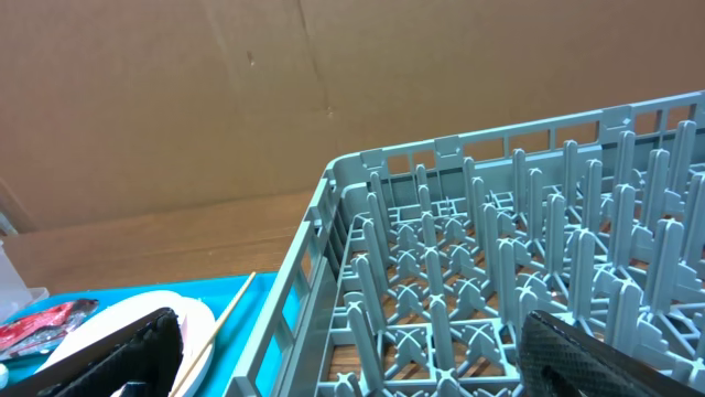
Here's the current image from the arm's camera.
Which side of the frame should the stick near column 224, row 318 be slid toward to align with the gripper?
A. left B. right
B
Tell me: right or left, which way does the teal tray near column 216, row 290 have to move to be centred across the width of the photo?
A. right B. left
A
